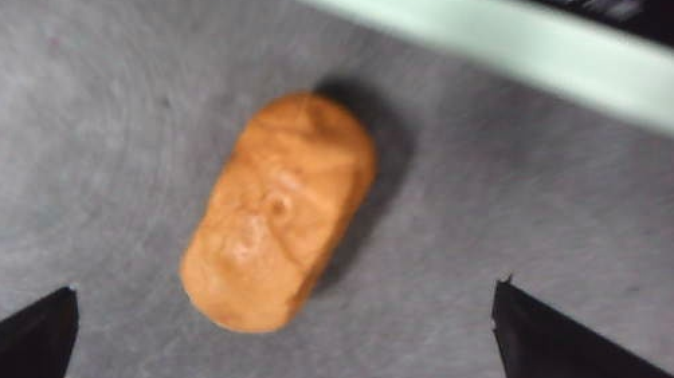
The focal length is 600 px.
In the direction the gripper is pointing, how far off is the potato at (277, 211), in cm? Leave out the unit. 8.2
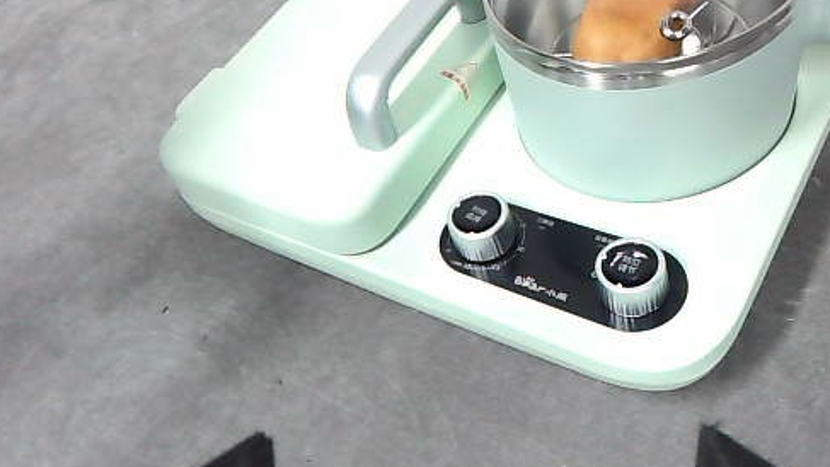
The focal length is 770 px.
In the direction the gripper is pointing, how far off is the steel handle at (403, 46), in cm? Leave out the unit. 32.1
